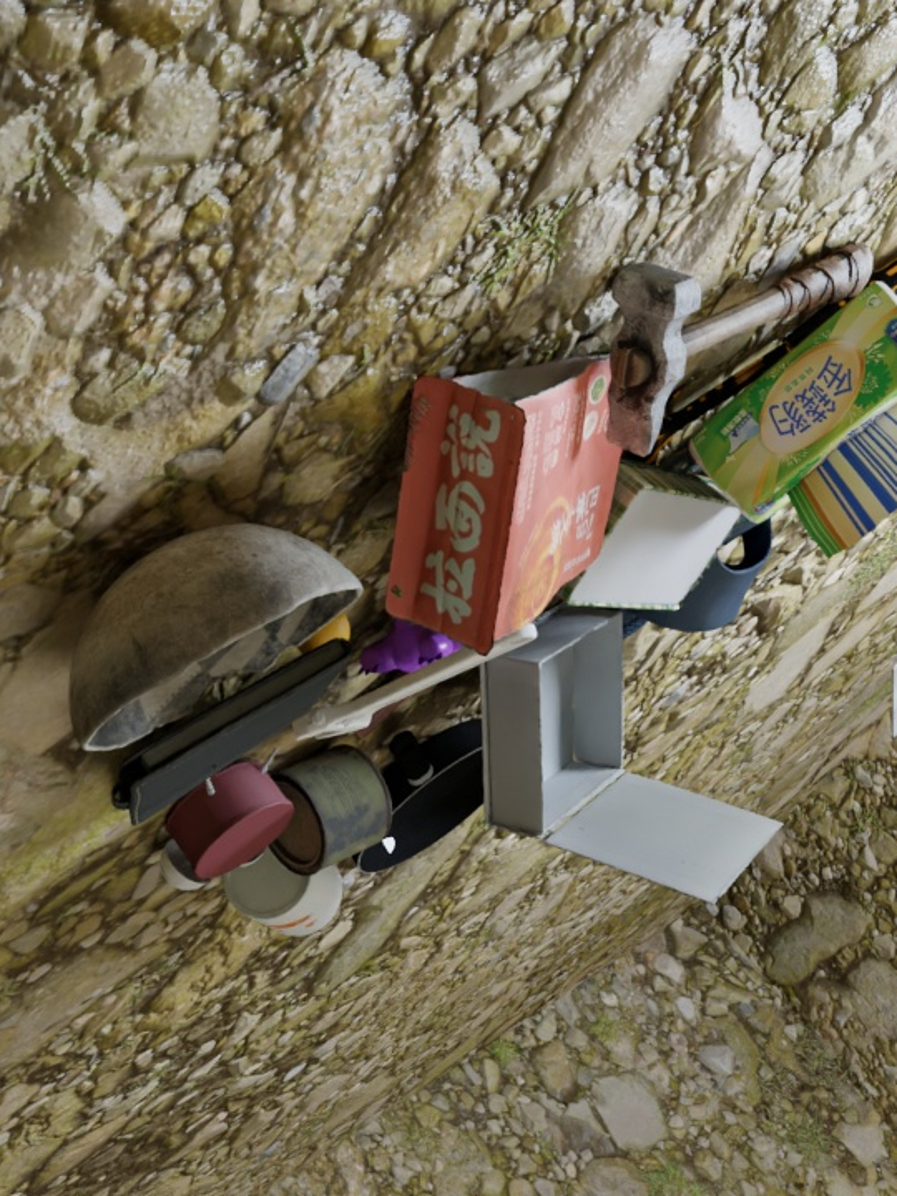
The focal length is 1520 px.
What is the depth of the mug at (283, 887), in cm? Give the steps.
Edges: (222, 880), (340, 907)
True span across the line of sight ≈ 10.8 cm
Apparent span = √((340 - 222)² + (907 - 880)²) = 121 px
Distance = focal length × true span / apparent span = 1520 × 10.8 / 121 = 135.7 cm
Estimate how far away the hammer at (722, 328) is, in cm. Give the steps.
Edges: (621, 445), (871, 250)
True span across the line of sight ≈ 22.5 cm
Apparent span = √((871 - 621)² + (445 - 250)²) = 317 px
Distance = focal length × true span / apparent span = 1520 × 22.5 / 317 = 107.9 cm
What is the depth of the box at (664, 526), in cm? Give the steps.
Edges: (685, 474), (629, 609)
True span across the line of sight ≈ 11.8 cm
Apparent span = √((685 - 629)² + (609 - 474)²) = 146 px
Distance = focal length × true span / apparent span = 1520 × 11.8 / 146 = 122.8 cm
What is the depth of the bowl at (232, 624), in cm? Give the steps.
Edges: (71, 730), (356, 576)
True span across the line of sight ≈ 18.2 cm
Apparent span = √((356 - 71)² + (730 - 576)²) = 324 px
Distance = focal length × true span / apparent span = 1520 × 18.2 / 324 = 85.4 cm
